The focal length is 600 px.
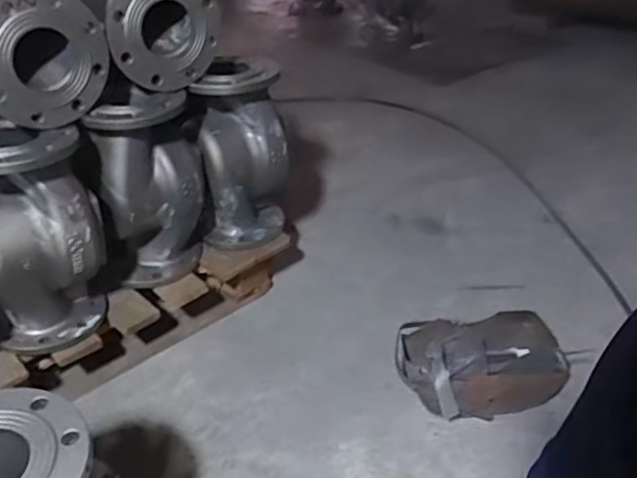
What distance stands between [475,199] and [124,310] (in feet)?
3.438

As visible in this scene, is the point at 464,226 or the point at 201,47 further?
the point at 464,226

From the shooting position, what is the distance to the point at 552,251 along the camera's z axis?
1549 mm

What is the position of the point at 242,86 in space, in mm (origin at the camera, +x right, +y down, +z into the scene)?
(-150, -298, 1174)

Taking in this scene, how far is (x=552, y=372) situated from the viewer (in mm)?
1051

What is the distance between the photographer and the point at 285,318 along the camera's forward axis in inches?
53.29

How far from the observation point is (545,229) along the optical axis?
5.372 feet

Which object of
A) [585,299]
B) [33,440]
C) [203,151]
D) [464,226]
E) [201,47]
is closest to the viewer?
[33,440]

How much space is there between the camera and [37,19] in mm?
913

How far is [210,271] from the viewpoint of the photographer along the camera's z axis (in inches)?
52.57

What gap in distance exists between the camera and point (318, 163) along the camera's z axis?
1.950 meters

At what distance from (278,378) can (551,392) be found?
51.6cm

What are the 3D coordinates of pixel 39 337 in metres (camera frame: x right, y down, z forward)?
(-0.501, 0.177, 1.071)

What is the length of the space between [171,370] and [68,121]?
20.61 inches

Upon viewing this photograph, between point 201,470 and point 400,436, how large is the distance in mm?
355

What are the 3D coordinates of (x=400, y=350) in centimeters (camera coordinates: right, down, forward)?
(15.5, 21.1, 114.7)

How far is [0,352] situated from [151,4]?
67.2cm

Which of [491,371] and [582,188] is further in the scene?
[582,188]

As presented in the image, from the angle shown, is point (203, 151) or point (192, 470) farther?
point (203, 151)

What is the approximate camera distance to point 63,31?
95.4 cm

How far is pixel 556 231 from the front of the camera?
1626 millimetres

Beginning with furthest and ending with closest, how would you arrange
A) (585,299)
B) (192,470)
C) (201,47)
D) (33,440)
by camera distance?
(585,299)
(201,47)
(192,470)
(33,440)

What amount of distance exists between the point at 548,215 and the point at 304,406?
3.097 feet
